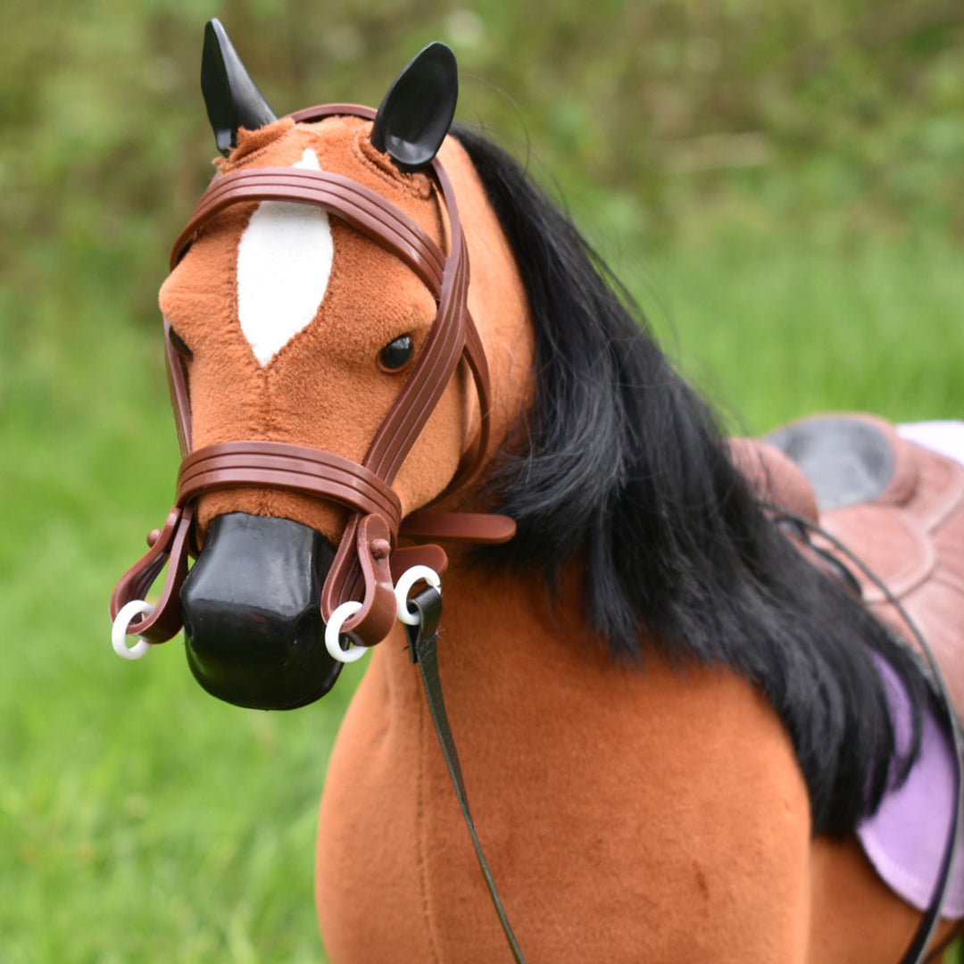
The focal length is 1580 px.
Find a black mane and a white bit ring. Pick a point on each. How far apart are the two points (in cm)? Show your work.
Black mane: pixel (677, 519), depth ≈ 92.7 cm
White bit ring: pixel (336, 634), depth ≈ 74.5 cm
Difference across the image ≈ 18.9 cm
Depth difference = 92.7 - 74.5 = 18.2 cm
Total distance = √(difference across the image² + depth difference²) = √(18.9² + 18.2²) = 26.2 cm
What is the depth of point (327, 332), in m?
0.761
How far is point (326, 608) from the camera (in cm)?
74.7
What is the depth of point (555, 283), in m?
0.895
